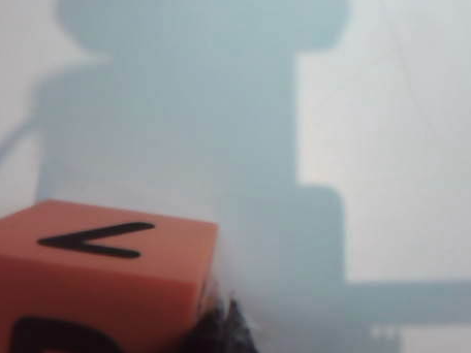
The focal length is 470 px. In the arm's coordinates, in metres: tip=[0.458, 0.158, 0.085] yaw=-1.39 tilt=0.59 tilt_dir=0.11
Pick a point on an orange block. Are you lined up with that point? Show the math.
Orange block: pixel (77, 285)
Where the gripper would land: (233, 257)
Offset right in the picture: about -0.027 m
Offset up in the picture: about 0.007 m, after correcting for the viewing angle (in raw pixels, the point is below the landing spot)
Picture right, in the arm's axes = (cos(yaw), sin(yaw)) = (cos(-1.39), sin(-1.39)) = (0.180, -0.984)
Picture up, in the arm's axes = (-sin(yaw), cos(yaw)) = (0.984, 0.180)
Move = offset right * picture right + offset up * picture up = -0.027 * (0.180, -0.984) + 0.007 * (0.984, 0.180) = (0.002, 0.028) m
Target = tip + move = (0.458, 0.158) + (0.002, 0.028) = (0.460, 0.186) m
Length of the move = sqrt(0.002^2 + 0.028^2) = 0.028 m
Lined up (within 0.02 m)? 0.028 >= 0.02, so no
